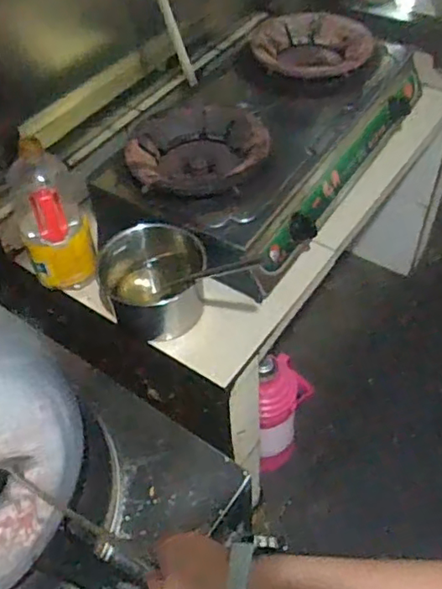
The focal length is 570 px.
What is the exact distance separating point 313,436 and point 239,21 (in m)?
1.135

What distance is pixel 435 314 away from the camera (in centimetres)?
170.6

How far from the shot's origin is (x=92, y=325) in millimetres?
1081

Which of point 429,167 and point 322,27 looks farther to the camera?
point 429,167

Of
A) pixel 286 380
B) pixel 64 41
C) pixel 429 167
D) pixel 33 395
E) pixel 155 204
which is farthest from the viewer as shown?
pixel 429 167

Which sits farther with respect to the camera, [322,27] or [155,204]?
[322,27]

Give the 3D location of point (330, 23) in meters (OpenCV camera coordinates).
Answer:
(0.236, -0.588, 1.249)

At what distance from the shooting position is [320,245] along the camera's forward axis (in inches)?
42.01

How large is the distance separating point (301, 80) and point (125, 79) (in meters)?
0.372

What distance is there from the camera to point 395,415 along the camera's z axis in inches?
60.53

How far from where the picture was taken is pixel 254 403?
1.038 metres

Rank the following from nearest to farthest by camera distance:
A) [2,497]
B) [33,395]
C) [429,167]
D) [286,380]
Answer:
[2,497] < [33,395] < [286,380] < [429,167]

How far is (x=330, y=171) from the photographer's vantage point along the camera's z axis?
1065mm

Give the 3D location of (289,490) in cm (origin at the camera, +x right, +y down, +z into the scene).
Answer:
(19.4, 55.4, 161.1)

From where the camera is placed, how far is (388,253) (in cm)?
174.8

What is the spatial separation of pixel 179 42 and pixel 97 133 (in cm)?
26.8

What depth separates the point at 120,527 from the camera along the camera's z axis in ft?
2.425

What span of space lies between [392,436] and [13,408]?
1093 millimetres

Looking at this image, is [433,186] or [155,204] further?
[433,186]

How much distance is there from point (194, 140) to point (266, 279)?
0.310 metres

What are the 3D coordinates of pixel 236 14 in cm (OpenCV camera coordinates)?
(3.8, -70.9, 145.3)

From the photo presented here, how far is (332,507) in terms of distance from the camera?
1.560 metres

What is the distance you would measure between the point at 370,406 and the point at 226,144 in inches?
34.87
